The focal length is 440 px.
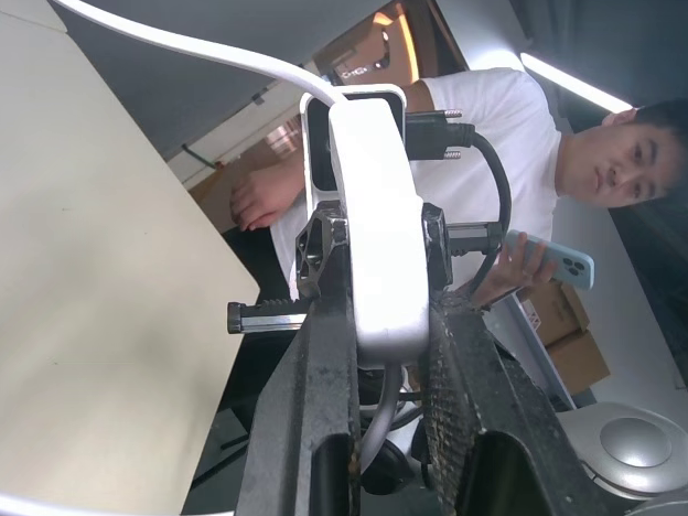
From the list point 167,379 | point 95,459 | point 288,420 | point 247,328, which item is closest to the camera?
point 288,420

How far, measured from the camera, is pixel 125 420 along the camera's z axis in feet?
0.866

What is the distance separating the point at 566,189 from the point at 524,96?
0.656ft

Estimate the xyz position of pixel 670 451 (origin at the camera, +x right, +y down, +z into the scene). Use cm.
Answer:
(19.4, 11.5, 25.3)

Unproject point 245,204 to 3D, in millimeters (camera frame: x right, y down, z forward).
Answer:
(-166, -90, 737)

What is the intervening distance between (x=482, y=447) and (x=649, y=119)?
0.906m

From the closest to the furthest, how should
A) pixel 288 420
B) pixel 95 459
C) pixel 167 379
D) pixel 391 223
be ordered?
pixel 288 420, pixel 391 223, pixel 95 459, pixel 167 379

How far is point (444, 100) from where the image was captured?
2.607ft

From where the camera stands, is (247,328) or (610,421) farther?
(610,421)

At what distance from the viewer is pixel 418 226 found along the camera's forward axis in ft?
0.274

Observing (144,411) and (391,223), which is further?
(144,411)

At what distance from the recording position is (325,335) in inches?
2.85

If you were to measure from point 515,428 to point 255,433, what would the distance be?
3.7cm

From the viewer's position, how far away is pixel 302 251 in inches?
5.28

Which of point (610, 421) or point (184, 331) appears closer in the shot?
point (610, 421)

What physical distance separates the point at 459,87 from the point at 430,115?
684 mm

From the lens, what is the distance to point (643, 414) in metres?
0.279

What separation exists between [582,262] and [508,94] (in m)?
0.416

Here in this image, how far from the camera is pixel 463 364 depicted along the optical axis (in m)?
0.068

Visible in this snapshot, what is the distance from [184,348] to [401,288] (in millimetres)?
319

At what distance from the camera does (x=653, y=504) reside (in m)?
0.230

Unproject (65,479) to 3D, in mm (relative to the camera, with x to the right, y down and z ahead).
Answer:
(-137, 109, 212)

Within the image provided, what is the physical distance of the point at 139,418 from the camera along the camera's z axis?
0.902 ft
